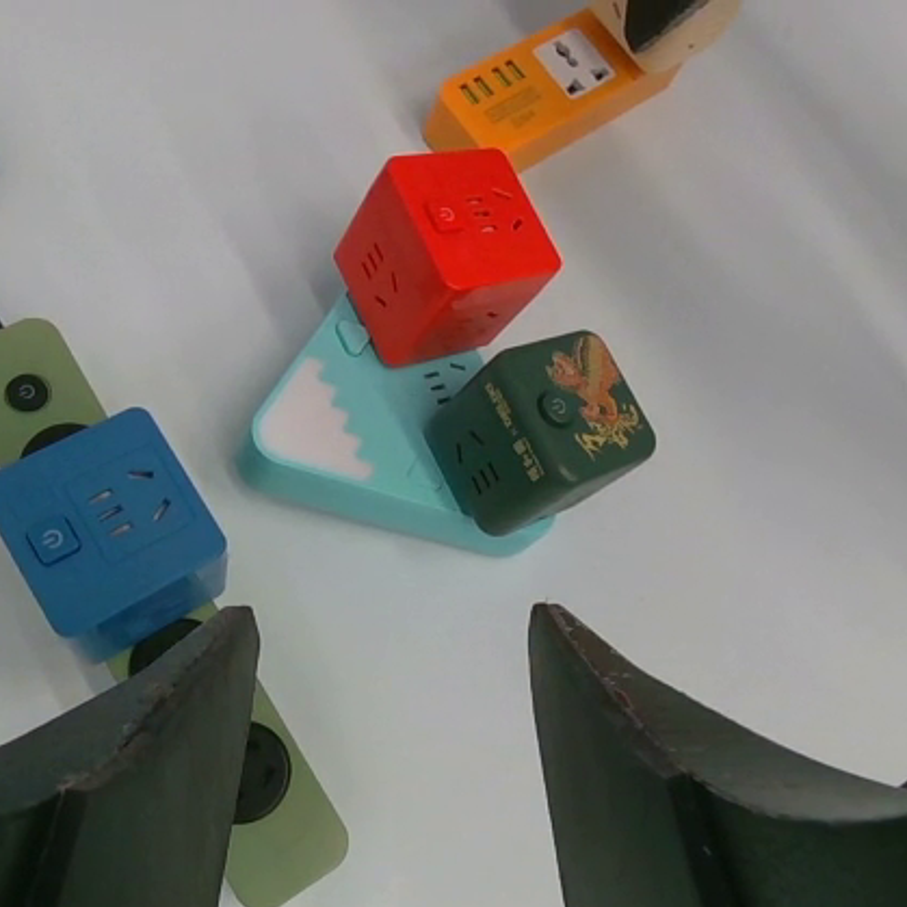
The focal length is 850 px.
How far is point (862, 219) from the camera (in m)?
0.49
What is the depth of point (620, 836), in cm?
9.2
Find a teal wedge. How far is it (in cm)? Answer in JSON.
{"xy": [297, 459], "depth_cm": 33.7}
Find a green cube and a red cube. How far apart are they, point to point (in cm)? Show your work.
Green cube: at (540, 434), depth ~ 30.0 cm
Red cube: at (447, 256), depth ~ 31.1 cm
Offset across the image ~ 7.4 cm
Depth offset = 31.1 - 30.0 = 1.1 cm
Distance = sqrt(offset across the image**2 + depth offset**2) = sqrt(7.4**2 + 1.1**2) = 7.5 cm
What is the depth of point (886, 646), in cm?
41.4
